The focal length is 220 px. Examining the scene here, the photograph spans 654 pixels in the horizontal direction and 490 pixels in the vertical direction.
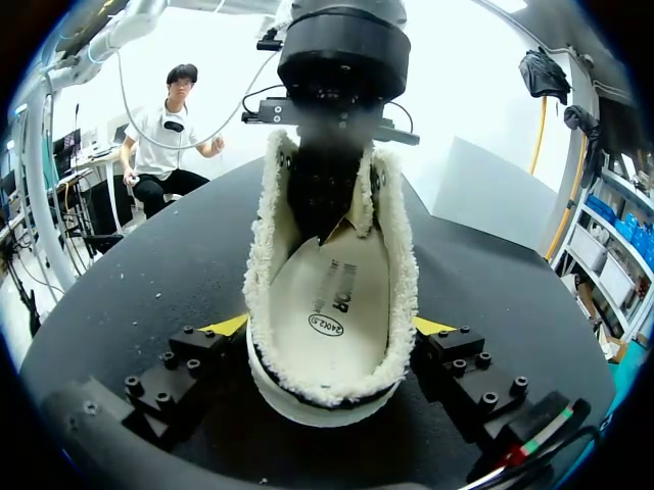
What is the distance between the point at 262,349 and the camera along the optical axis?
2.62 inches

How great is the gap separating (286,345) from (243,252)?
115 millimetres

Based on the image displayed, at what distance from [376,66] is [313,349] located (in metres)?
0.128

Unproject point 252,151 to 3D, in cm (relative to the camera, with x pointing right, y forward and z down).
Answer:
(-54.5, 138.7, -66.2)

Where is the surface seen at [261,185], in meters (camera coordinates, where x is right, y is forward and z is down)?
(-0.111, 0.333, -0.095)

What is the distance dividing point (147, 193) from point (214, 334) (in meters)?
1.289

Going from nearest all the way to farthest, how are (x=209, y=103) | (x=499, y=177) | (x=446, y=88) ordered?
(x=499, y=177)
(x=446, y=88)
(x=209, y=103)

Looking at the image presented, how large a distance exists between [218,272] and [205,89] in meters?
1.699

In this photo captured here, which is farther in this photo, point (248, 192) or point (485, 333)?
point (248, 192)

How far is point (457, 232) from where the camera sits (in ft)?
0.949

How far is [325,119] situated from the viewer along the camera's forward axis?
131 millimetres

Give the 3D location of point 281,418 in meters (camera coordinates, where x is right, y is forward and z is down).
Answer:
(-0.022, 0.073, 0.080)

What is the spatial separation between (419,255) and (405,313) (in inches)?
5.76

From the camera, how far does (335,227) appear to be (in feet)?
0.543

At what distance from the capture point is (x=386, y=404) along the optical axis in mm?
85

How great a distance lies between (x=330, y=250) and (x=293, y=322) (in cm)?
6.0

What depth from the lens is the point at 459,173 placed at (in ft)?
0.932

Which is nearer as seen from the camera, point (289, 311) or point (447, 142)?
point (289, 311)

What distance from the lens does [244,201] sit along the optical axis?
268 millimetres

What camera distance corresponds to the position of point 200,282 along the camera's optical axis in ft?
0.448

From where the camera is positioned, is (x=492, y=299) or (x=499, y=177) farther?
(x=499, y=177)

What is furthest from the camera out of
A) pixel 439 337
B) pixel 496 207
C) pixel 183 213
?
pixel 496 207

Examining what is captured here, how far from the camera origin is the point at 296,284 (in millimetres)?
112
